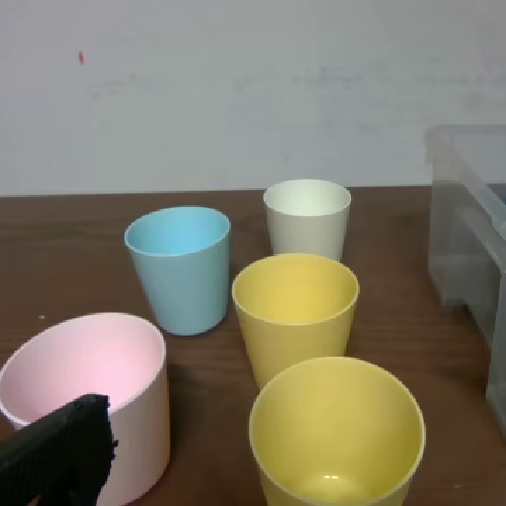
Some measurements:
**Question:** If this photo were rotated 90 degrees clockwise, would the yellow cup at 294,290 end up below or above the light blue cup at 179,238?
1. above
2. below
**Answer:** 2.

**Question:** After a quarter turn clockwise of the image, which of the pink cup at 97,353 or the light blue cup at 179,238 lies closer to the right edge?
1. the pink cup
2. the light blue cup
**Answer:** 2.

**Question:** If the picture stays fixed, which way must the frame move to put the pink cup at 97,353 in the centre, right or left?
1. right
2. left
**Answer:** 2.

**Question:** If every pixel's x is replaced by the image width minus x, which side of the yellow cup at 294,290 does the pink cup at 97,353 land on, left or right?
1. left
2. right
**Answer:** 2.

